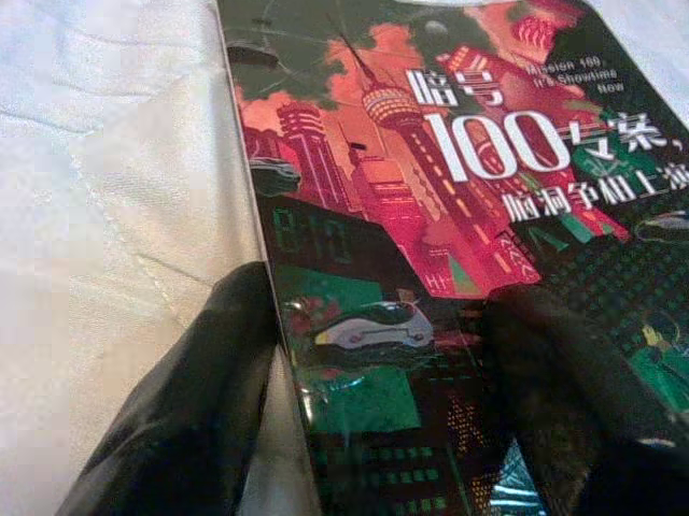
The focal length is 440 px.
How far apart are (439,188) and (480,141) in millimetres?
23

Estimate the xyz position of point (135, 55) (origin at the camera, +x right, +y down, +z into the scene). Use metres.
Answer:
(-0.063, -0.061, 0.130)

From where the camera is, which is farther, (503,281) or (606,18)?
(606,18)

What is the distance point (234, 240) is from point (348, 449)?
53 millimetres

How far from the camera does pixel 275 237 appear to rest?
0.099 meters

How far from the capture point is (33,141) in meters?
0.111

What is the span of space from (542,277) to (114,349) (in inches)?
3.93

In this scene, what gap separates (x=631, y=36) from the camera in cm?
18.0

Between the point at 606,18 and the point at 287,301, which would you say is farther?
the point at 606,18

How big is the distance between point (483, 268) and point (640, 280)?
0.043 m

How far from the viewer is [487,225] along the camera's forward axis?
4.58 inches

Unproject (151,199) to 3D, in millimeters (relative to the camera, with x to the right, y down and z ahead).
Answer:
(-48, -15, 108)

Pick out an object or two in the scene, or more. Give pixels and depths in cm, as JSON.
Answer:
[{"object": "cover", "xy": [452, 162], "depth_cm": 12.3}]

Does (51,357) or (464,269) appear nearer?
(51,357)

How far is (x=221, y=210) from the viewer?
108 mm

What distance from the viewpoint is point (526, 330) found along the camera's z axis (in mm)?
79

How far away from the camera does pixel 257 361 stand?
7.9cm

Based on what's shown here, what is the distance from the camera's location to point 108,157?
11.2 cm
